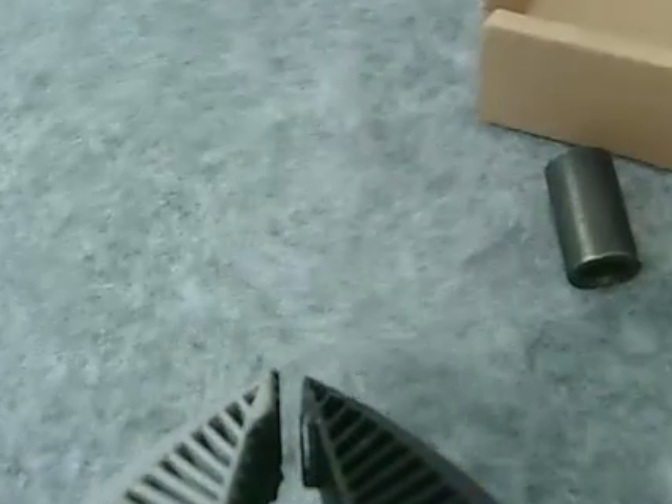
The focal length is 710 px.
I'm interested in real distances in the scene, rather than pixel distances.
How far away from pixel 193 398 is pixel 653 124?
0.445 ft

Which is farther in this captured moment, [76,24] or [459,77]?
[76,24]

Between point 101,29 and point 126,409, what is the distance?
13.0 centimetres

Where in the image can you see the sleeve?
(591, 219)

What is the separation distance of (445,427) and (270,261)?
0.065 m

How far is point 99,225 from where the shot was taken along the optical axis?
20.8 centimetres

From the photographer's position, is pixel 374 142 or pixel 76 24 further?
pixel 76 24

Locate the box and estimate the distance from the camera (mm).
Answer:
(635,98), 173 mm

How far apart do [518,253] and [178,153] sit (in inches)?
4.11

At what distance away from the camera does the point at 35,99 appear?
9.08 inches

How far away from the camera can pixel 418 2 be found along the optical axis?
0.755ft

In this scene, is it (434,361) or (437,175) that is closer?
(434,361)

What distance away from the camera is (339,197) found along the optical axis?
20.2cm

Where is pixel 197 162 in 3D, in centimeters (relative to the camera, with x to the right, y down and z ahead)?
(-4.1, -2.7, 21.3)

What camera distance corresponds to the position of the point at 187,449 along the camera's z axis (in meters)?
0.101

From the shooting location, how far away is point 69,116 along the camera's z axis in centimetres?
22.6

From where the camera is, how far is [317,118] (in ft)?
0.704

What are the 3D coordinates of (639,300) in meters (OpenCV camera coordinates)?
(0.077, 0.012, 0.179)

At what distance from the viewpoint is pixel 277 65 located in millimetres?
225
